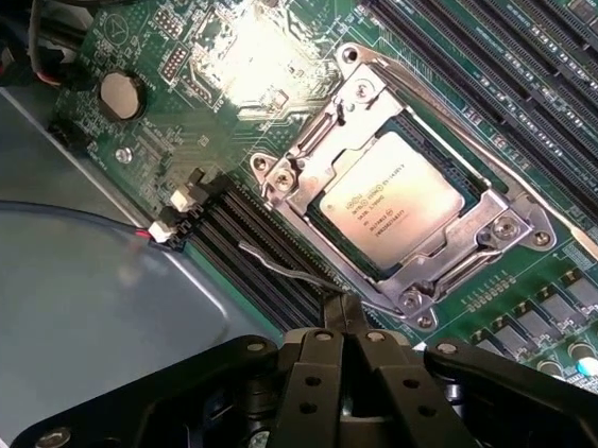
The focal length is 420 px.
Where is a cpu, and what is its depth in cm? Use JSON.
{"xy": [393, 209], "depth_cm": 15.3}
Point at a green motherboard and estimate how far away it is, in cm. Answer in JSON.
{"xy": [214, 56], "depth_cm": 16.7}
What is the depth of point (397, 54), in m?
0.145
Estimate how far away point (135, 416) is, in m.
0.075
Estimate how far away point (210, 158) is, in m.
0.181
